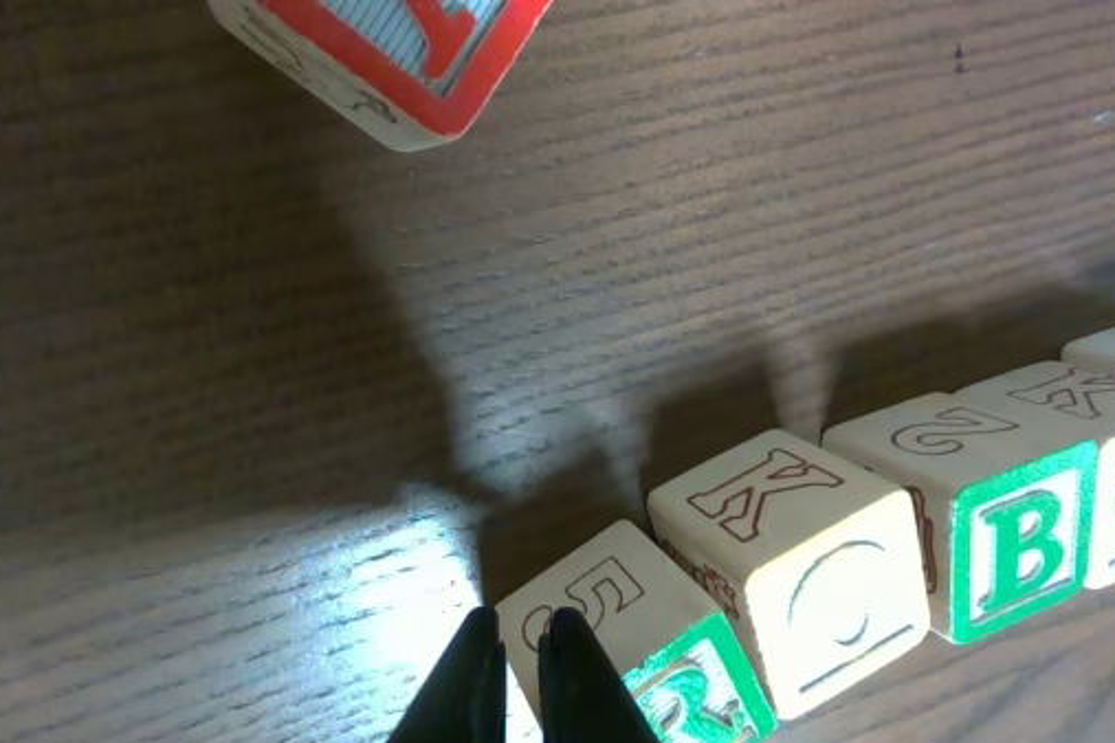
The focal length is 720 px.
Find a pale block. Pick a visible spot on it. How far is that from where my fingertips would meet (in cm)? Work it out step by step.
Where the fingertips would meet: at (510, 649), depth ≈ 9.5 cm
Pale block: at (999, 486), depth ≈ 11.0 cm
Forward = object depth - fingertip depth = 11.0 - 9.5 = 1.5 cm
Right of the fingertips ≈ 7.6 cm
Down from the fingertips ≈ -2.0 cm
Total distance = √(forward² + right² + down²) = √(1.5² + 7.6² + (-2.0)²) = 8.0 cm
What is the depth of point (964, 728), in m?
0.173
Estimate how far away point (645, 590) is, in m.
0.106
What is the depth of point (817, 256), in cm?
12.4
